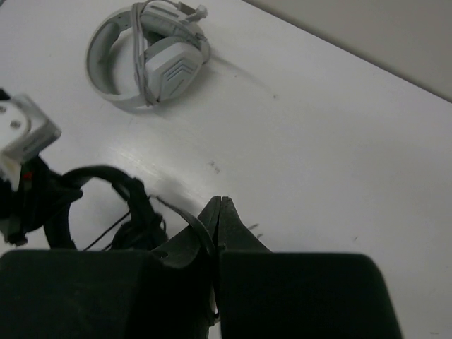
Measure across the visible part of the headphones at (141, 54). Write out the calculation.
Actual size: about 22.0 cm
Opposite edges: (85, 60), (210, 48)
Size in pixels = sqrt((210 - 85)^2 + (60 - 48)^2) = 126 px
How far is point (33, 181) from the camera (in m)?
0.258
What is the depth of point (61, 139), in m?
0.497
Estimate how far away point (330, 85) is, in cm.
49.9
